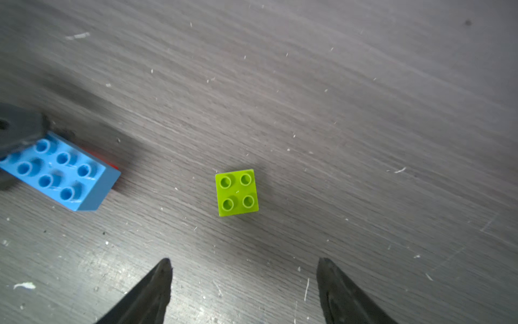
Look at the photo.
line length the blue brick at (60, 171) to the lime green brick at (237, 192): 12.3 cm
object width the lime green brick at (237, 192): 3.0 cm
